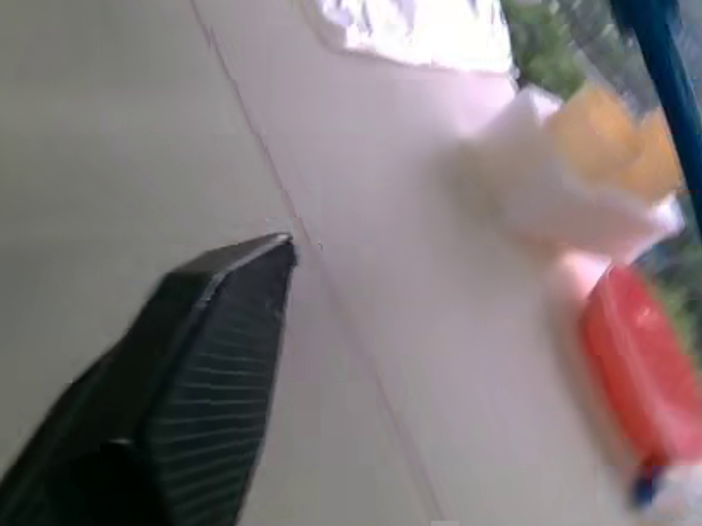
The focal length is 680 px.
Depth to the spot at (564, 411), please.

approx. 16 in

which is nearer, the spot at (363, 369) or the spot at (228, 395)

the spot at (228, 395)

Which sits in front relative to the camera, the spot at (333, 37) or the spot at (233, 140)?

the spot at (233, 140)

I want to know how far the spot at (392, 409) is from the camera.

approx. 10 in

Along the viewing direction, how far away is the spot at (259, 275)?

approx. 3 in

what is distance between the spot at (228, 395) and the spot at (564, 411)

approx. 14 in

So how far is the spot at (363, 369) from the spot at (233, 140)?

approx. 4 in

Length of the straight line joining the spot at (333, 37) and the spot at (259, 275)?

approx. 12 in

